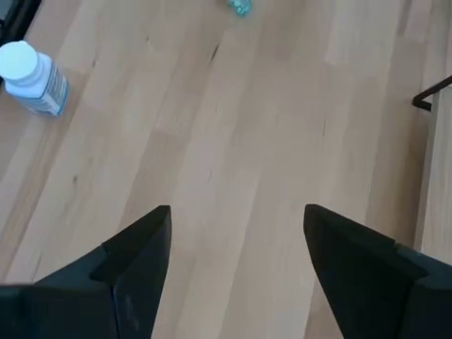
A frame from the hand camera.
- end effector to the white bottle axial (cm): 20.8
- remaining stroke from fingertips to the white cap (cm): 21.5
- fingers-to-white cap vertical offset, tool frame (cm; positive means up): 5.4
- in-hand camera vertical offset from the tool axis to the white bottle (cm; positive means up): 4.0
- the black frame rail near (418, 102) along-axis distance ahead of gripper (cm): 32.3
- the white cap side relative to gripper (left/right): left
